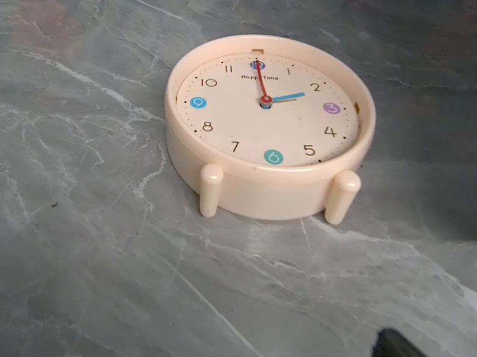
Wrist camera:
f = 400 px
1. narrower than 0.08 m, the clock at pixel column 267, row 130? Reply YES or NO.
NO
